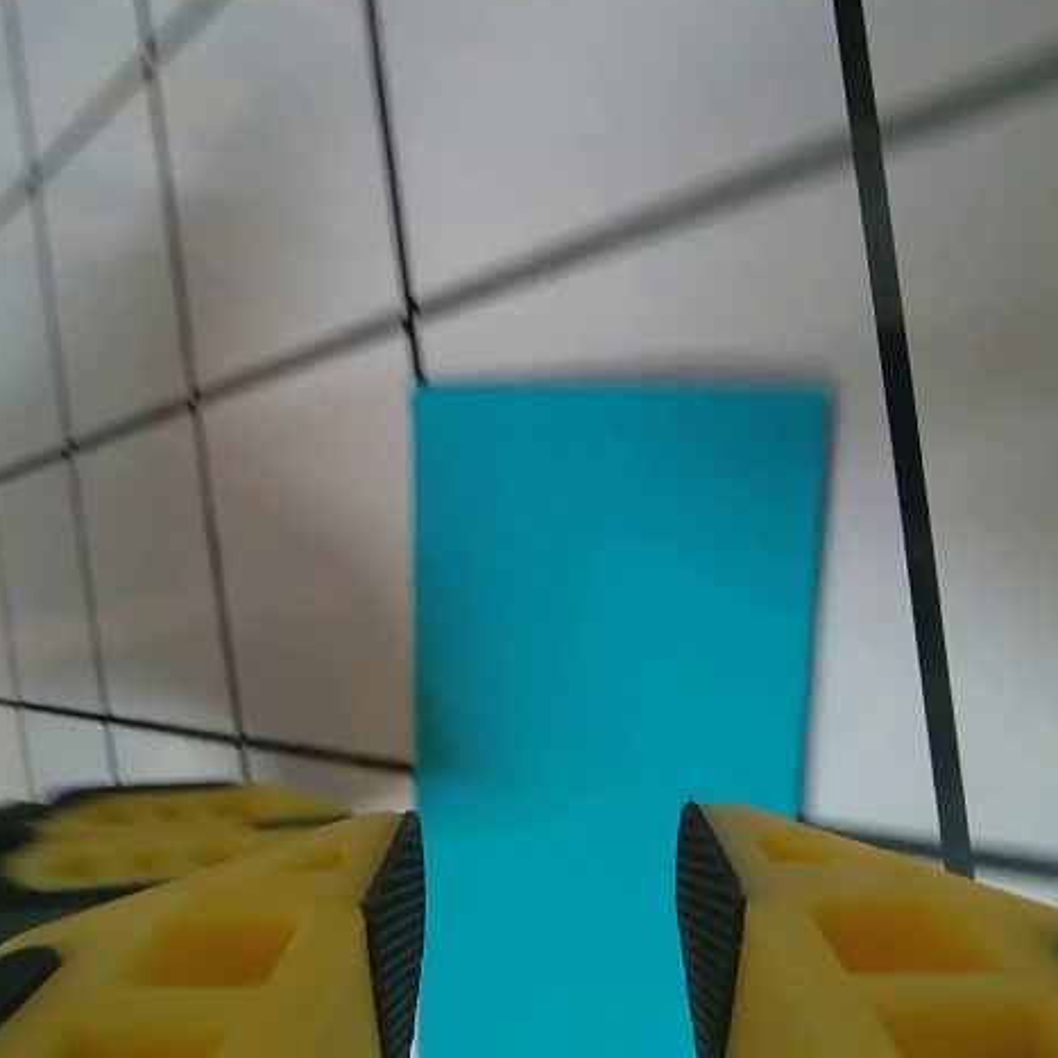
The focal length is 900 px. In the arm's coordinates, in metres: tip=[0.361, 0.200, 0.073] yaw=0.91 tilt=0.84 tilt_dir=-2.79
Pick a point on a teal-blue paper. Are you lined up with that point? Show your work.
Teal-blue paper: pixel (619, 538)
Where the gripper would land if lowered vertically: (820, 726)
Error right in the picture ≈ -0.036 m
Error up in the picture ≈ 0.027 m
Picture right, in the arm's axes = (cos(yaw), sin(yaw)) = (cos(0.91), sin(0.91)) = (0.614, 0.790)
Picture up, in the arm's axes = (-sin(yaw), cos(yaw)) = (-0.790, 0.614)
Move = error right * picture right + error up * picture up = -0.036 * (0.614, 0.790) + 0.027 * (-0.790, 0.614) = (-0.043, -0.012) m
New position = tip + move = (0.361, 0.200) + (-0.043, -0.012) = (0.318, 0.188) m
Length of the move = sqrt((-0.043)^2 + (-0.012)^2) = 0.045 m
Lined up (within 0.02 m)? 0.045 >= 0.02, so no
